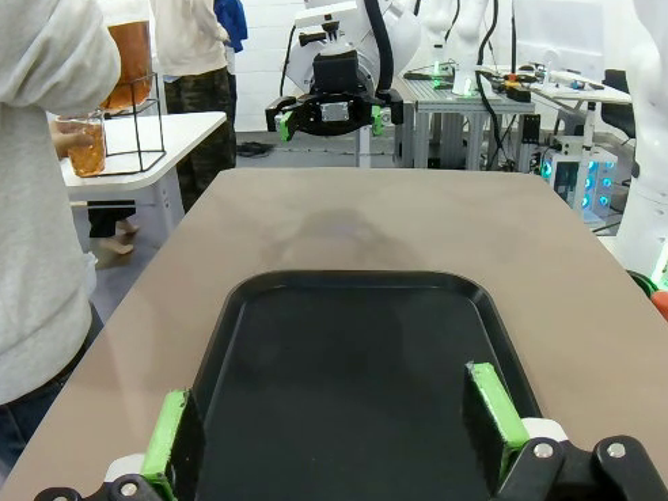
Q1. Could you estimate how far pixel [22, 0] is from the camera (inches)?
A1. 11.8

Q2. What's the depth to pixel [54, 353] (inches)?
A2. 17.9

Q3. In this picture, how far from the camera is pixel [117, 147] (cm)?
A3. 100.9

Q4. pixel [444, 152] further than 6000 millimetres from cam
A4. No

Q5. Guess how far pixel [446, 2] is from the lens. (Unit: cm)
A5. 260.4

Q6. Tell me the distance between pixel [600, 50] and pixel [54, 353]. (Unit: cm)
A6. 231.0

